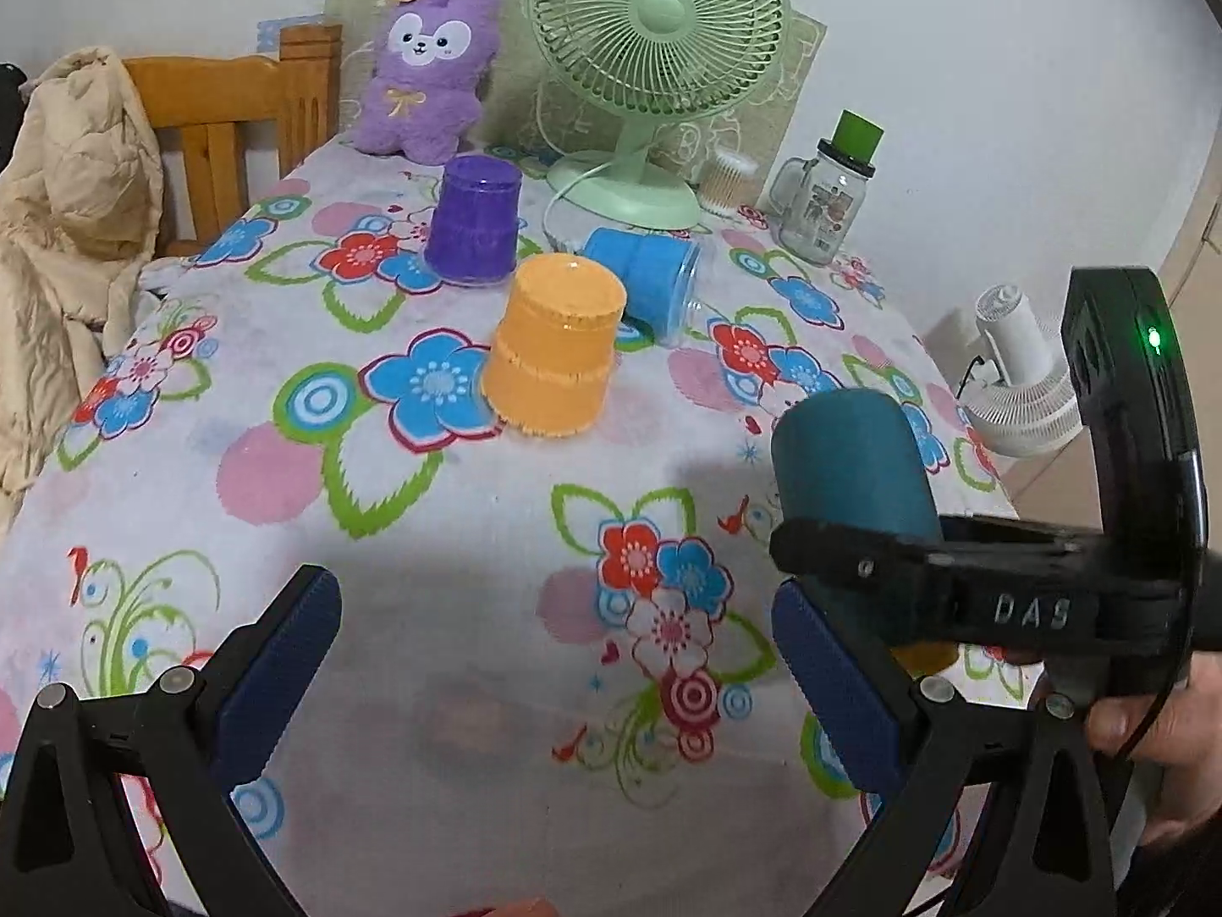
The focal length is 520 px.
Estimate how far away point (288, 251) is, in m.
0.350
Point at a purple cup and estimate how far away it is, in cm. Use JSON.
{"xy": [473, 218], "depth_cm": 32.0}
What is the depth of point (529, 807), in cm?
15.4
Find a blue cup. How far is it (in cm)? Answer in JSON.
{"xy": [645, 279], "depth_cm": 32.5}
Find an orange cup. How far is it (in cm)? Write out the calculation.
Location: (553, 357)
Endpoints: (529, 435), (581, 258)
Size in pixels = √((581 − 529)² + (435 − 258)²) = 184 px
True size ≈ 9.2 cm
Distance = focal length × true size / size in pixels = 520 × 9.2 / 184 = 26.0 cm
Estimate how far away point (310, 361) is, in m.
0.279
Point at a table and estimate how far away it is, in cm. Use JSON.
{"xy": [395, 593], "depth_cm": 20.2}
